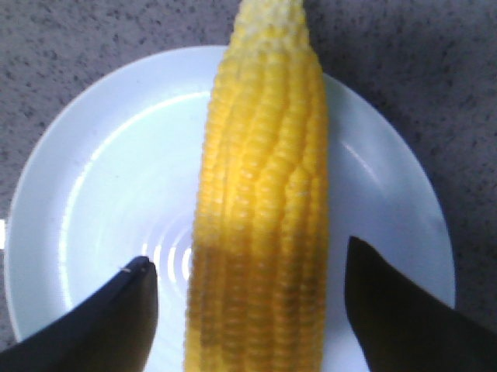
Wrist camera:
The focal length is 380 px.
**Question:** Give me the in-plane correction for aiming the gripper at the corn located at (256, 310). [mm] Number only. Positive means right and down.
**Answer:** [+0, +10]

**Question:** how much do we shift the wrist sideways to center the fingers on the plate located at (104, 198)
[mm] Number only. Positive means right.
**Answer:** -69

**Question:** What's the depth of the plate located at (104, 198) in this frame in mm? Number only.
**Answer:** 179

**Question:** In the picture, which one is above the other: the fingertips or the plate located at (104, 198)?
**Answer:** the plate located at (104, 198)

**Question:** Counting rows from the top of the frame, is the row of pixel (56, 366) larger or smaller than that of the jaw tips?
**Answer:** larger

